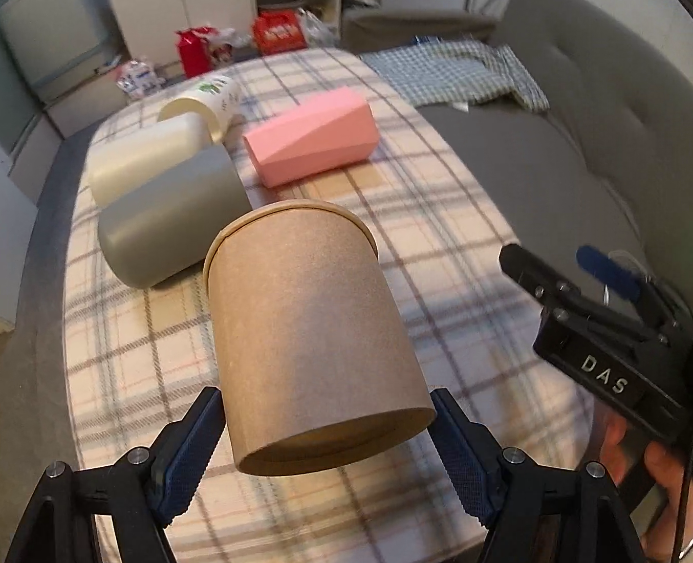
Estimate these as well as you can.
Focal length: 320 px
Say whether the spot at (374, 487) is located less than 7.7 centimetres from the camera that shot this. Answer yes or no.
No
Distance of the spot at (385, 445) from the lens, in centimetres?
Roughly 11 centimetres
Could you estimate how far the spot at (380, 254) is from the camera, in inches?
Roughly 9 inches
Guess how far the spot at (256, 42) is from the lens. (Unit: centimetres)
Roughly 129 centimetres
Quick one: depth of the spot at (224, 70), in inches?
Roughly 14 inches
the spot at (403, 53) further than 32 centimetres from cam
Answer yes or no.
Yes
